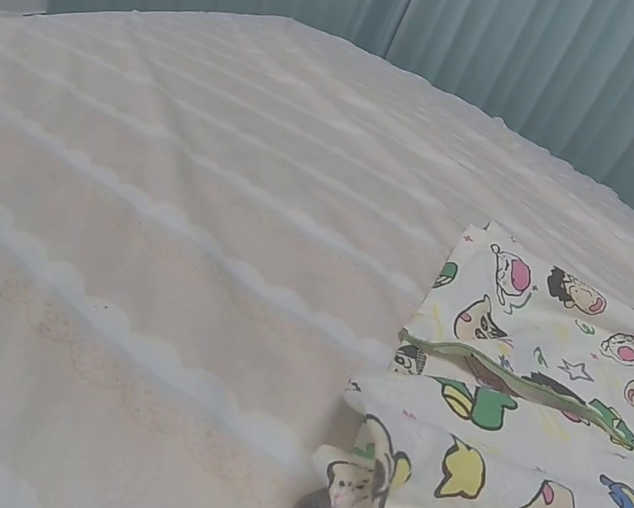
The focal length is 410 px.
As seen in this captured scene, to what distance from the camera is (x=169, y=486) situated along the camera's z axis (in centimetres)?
12.2

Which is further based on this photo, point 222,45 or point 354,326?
point 222,45

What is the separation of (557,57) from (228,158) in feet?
4.742

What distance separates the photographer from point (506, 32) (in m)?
1.269

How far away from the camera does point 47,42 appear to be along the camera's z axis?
0.417m

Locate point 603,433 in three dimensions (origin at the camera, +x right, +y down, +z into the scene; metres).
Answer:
(0.152, 0.094, 0.176)

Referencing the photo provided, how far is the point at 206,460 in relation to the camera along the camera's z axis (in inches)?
5.28

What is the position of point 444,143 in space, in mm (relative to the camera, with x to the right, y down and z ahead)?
(201, -178, 628)

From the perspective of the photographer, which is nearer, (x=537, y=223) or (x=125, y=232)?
(x=125, y=232)

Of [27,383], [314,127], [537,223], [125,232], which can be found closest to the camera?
[27,383]

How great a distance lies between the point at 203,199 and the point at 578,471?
26.0 cm

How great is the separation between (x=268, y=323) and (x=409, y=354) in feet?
0.258

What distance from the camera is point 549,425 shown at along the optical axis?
0.159 metres

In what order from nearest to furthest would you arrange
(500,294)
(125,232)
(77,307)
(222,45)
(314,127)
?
1. (77,307)
2. (125,232)
3. (500,294)
4. (314,127)
5. (222,45)

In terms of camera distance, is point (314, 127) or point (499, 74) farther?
point (499, 74)

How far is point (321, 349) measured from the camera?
7.84 inches

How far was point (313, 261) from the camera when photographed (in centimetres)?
25.7

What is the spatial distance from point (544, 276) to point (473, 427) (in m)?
0.208

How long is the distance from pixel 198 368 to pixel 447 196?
0.351 metres

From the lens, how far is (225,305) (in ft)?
0.653

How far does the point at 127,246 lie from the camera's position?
0.676 ft

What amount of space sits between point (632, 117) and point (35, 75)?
5.703 ft

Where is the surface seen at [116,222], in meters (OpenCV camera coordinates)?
(-0.112, -0.019, 0.218)
